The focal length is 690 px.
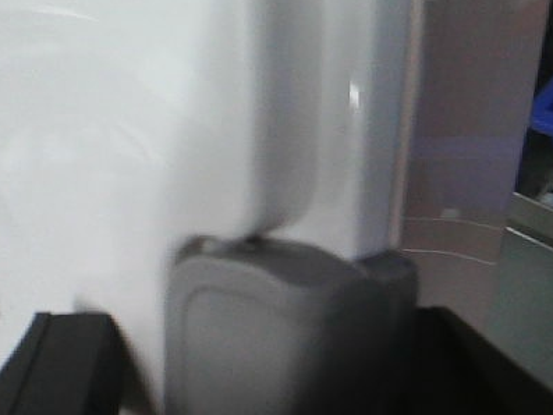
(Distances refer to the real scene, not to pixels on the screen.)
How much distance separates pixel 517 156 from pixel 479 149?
14 mm

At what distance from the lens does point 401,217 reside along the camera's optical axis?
92 mm

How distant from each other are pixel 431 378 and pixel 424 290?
23mm

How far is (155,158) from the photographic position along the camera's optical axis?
87mm

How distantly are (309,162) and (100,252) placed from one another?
0.122ft

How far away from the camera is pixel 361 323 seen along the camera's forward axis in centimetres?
8.6

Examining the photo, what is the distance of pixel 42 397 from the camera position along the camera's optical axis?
8.3cm

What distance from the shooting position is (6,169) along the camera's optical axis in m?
0.115

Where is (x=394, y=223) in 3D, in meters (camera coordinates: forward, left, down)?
(0.092, -0.015, 0.002)

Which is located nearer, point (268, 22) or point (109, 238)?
point (268, 22)

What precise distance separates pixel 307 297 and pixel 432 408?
0.073 feet

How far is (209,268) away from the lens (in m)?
0.087

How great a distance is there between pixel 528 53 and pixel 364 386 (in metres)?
0.053

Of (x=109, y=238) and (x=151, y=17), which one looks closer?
(x=151, y=17)

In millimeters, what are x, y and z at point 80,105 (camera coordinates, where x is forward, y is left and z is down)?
(95, 27, -14)

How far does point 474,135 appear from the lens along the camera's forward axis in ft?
0.327

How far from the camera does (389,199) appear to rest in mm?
90

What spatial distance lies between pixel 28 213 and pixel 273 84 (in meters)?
0.055

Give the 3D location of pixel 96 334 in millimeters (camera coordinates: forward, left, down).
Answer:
(95, 25, 18)

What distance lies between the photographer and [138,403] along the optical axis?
111mm
